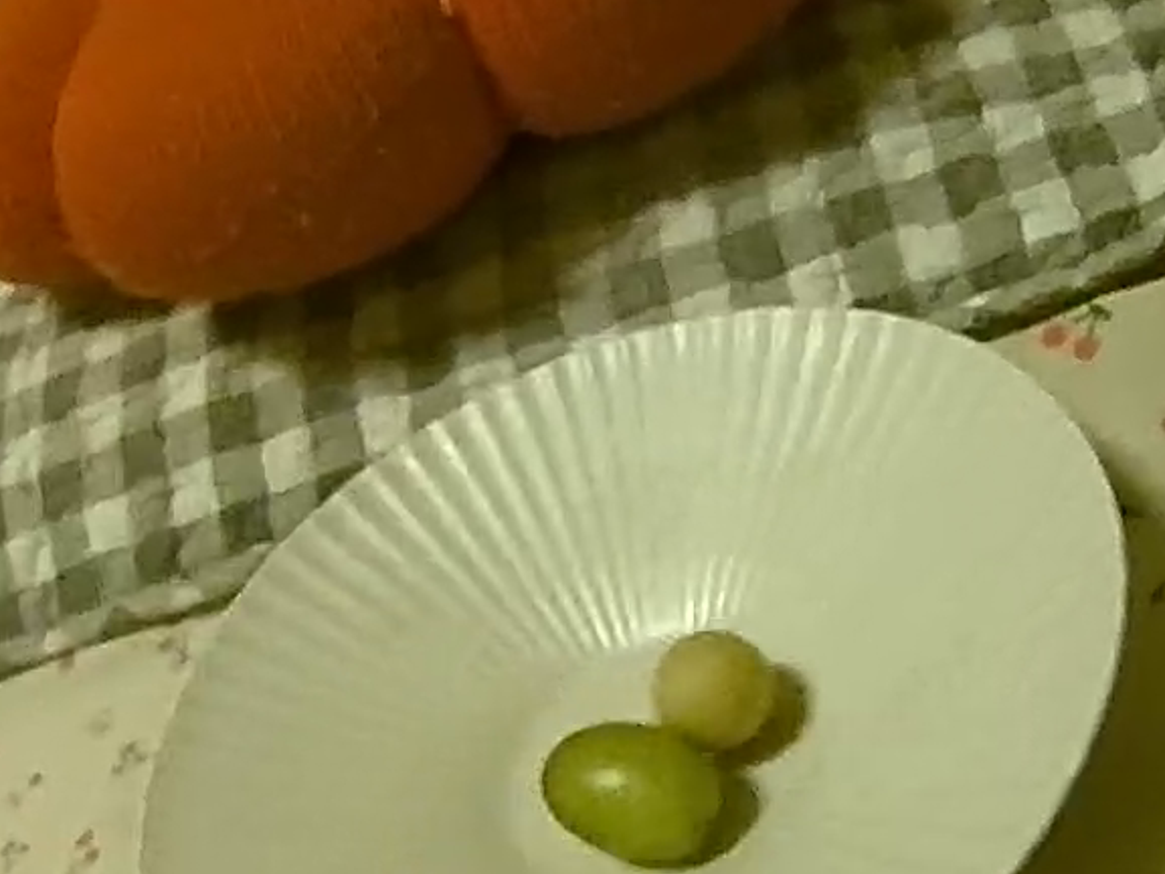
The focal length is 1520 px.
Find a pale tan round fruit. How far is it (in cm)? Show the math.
Pixel: (706, 690)
Opposite edges: (670, 647), (759, 736)
Apparent size = √((759 − 670)² + (736 − 647)²) = 126 px
Actual size ≈ 2.6 cm
Depth = focal length × actual size ÷ apparent size = 1520 × 2.6 ÷ 126 = 31.4 cm
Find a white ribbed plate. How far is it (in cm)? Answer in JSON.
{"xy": [834, 448], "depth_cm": 33.6}
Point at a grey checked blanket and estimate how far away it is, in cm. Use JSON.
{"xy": [429, 326], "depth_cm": 41.6}
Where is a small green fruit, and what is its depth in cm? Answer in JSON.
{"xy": [632, 796], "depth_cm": 29.6}
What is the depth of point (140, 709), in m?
0.411
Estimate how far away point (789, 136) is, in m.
0.400
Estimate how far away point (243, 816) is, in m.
0.321
